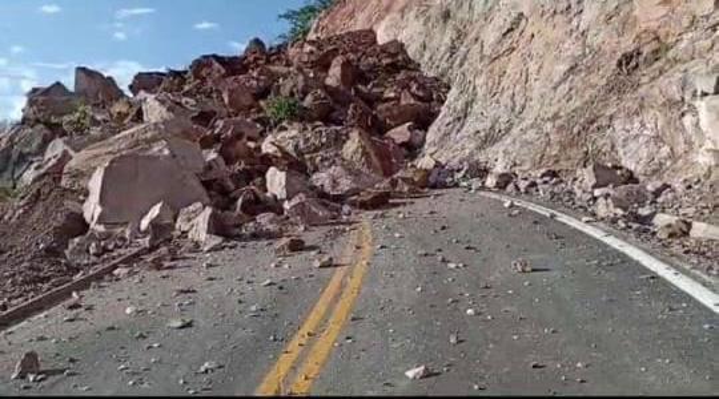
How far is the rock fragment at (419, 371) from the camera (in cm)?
567.2
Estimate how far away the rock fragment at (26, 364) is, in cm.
641.8
